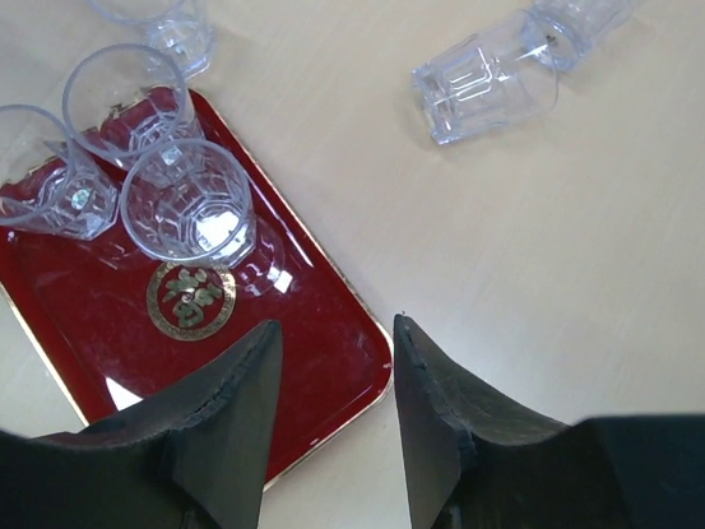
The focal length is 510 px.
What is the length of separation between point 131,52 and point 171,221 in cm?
9.4

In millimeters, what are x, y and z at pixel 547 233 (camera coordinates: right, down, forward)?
(125, -20, 321)

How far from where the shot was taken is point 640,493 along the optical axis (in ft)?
0.10

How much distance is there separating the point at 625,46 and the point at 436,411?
36.4 cm

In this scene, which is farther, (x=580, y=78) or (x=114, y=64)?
(x=580, y=78)

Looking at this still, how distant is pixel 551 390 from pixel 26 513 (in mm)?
307

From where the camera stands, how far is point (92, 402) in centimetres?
29.3

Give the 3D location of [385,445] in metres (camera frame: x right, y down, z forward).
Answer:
(0.020, 0.107, 0.297)

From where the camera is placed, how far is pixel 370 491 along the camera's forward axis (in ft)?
0.96

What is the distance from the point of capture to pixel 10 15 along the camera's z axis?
349 mm

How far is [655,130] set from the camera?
0.33 m

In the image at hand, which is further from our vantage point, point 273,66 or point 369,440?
point 273,66

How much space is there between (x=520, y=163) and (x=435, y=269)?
92 mm

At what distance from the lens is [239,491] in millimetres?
92

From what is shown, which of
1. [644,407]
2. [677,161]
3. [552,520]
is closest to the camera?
[552,520]

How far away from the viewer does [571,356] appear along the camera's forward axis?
0.31 metres

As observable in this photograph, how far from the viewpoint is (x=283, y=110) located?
13.22 inches
